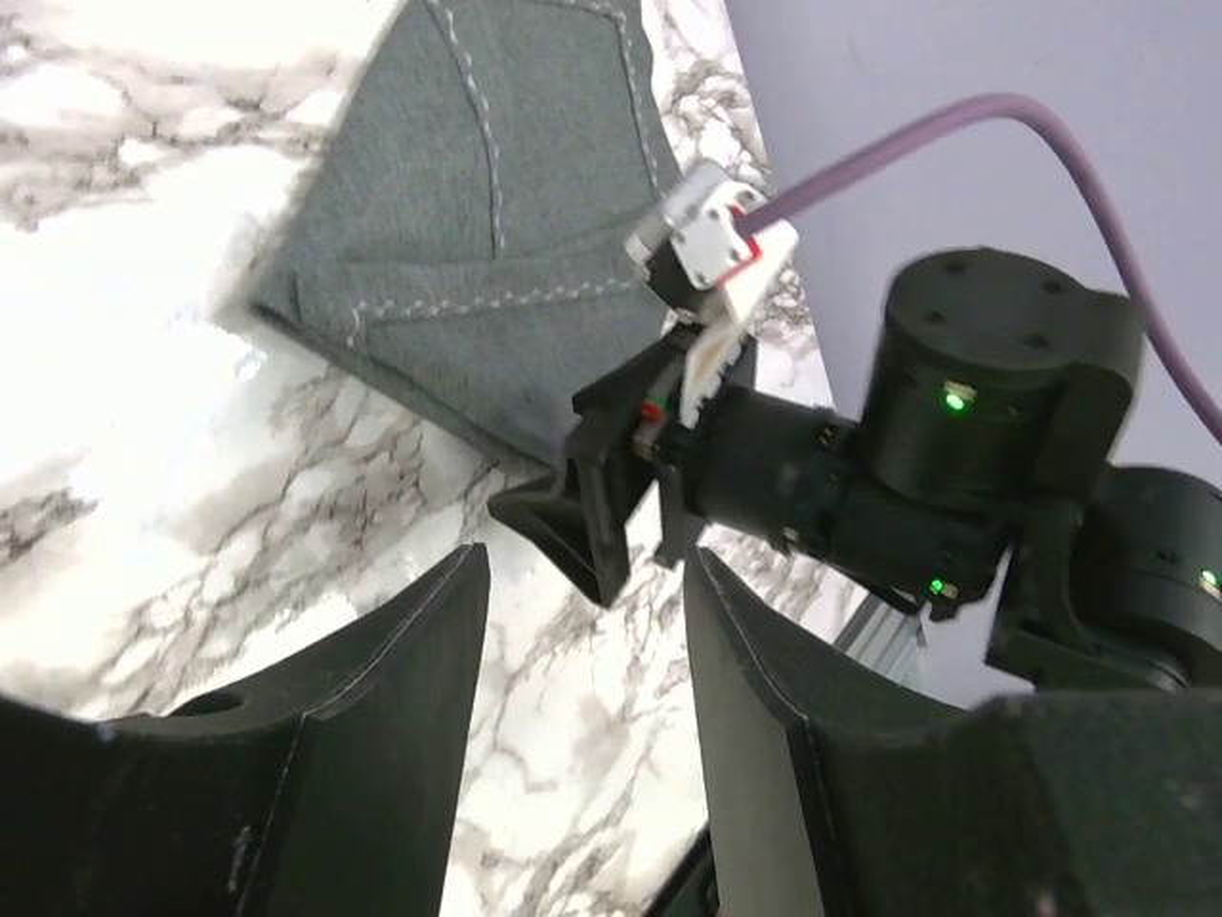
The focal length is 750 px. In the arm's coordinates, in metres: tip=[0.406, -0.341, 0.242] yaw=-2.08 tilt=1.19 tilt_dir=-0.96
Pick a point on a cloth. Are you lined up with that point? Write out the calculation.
Cloth: pixel (451, 266)
Where the gripper would land if lowered vertically: (202, 558)
Offset right in the image ≈ 0.097 m
Offset up in the image ≈ 0.142 m
Image right, in the arm's axes = (cos(yaw), sin(yaw)) = (cos(-2.08), sin(-2.08)) = (-0.487, -0.873)
Image up, in the arm's axes = (-sin(yaw), cos(yaw)) = (0.873, -0.487)
Move = offset right × image right + offset up × image up = 0.097 × (-0.487, -0.873) + 0.142 × (0.873, -0.487) = (0.077, -0.154) m
Target = tip + move = (0.406, -0.341) + (0.077, -0.154) = (0.483, -0.495) m
Length of the move = √(0.077² + (-0.154)²) = 0.172 m
Lined up (within 0.02 m)? 0.172 ≥ 0.02, so no
